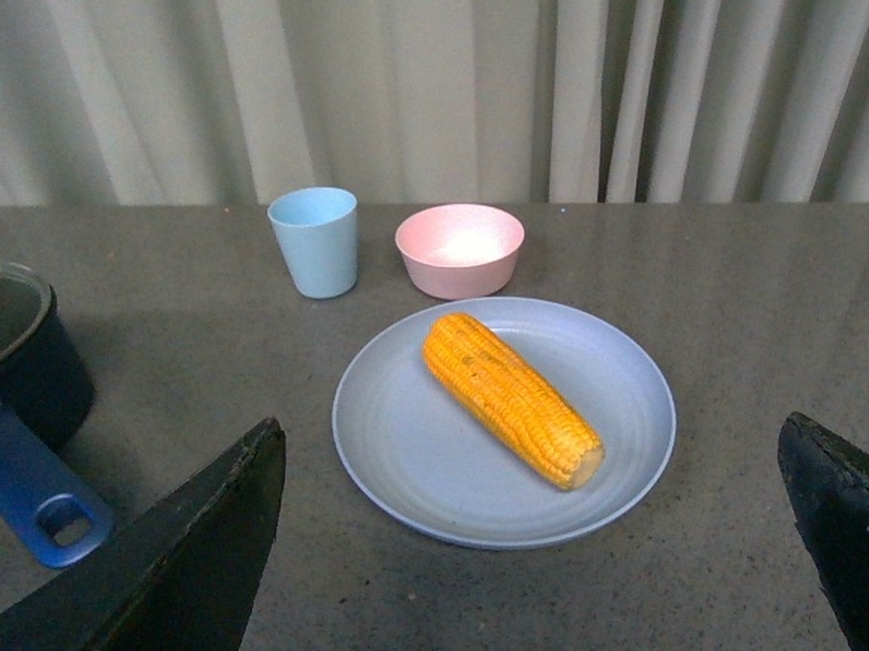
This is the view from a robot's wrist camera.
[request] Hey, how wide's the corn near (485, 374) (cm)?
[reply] Close to 4.7 cm.
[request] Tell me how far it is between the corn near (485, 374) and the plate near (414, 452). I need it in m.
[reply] Close to 0.068 m.
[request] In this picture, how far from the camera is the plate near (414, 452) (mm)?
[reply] The plate near (414, 452) sits about 386 mm away.
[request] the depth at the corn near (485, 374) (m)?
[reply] It's 0.386 m away.
